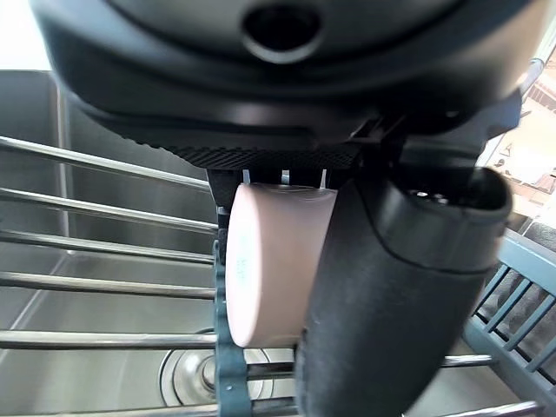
Q: The point at (x=353, y=20) is how far from the camera?
A: approx. 4.0 cm
Q: Which is closer to where the photo was taken from, the point at (x=250, y=143) or the point at (x=241, y=388)?
A: the point at (x=250, y=143)
Q: What's the z-distance of the point at (x=229, y=298) from the camera?
A: approx. 11.1 cm
Q: In this picture, how far from the camera is the point at (x=278, y=401)?
A: approx. 10.1 cm
Q: What's the depth to the point at (x=289, y=297)?
A: approx. 8.1 cm
